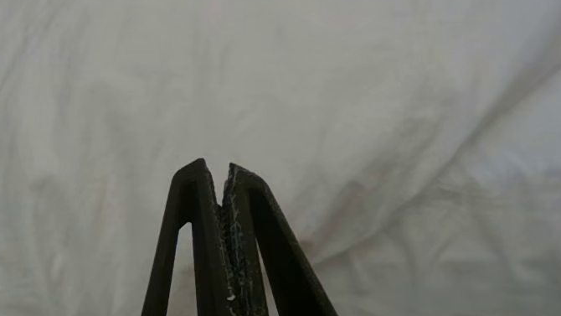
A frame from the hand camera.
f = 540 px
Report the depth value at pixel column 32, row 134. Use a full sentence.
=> Along the camera's viewing axis, pixel column 32, row 134 is 11.0 inches out.
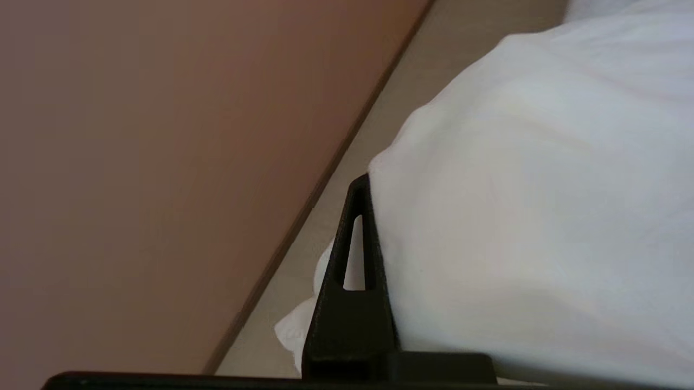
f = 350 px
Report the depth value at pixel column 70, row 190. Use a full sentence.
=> Along the camera's viewing axis, pixel column 70, row 190 is 24.5 inches out.
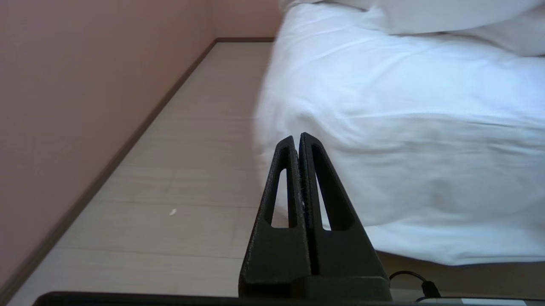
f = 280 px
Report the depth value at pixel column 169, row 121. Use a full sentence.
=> Along the camera's viewing axis, pixel column 169, row 121 is 56.0 inches out.
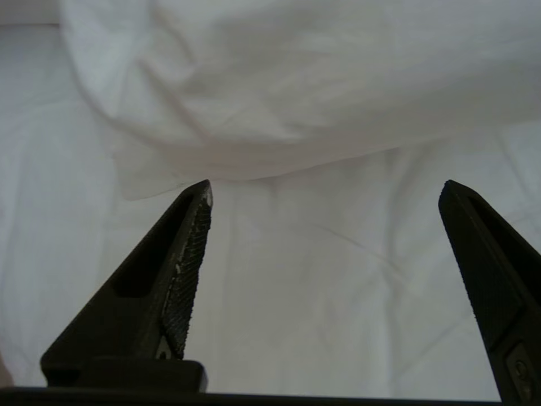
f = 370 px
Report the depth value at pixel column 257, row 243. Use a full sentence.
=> Along the camera's viewing axis, pixel column 257, row 243 is 8.8 inches out.
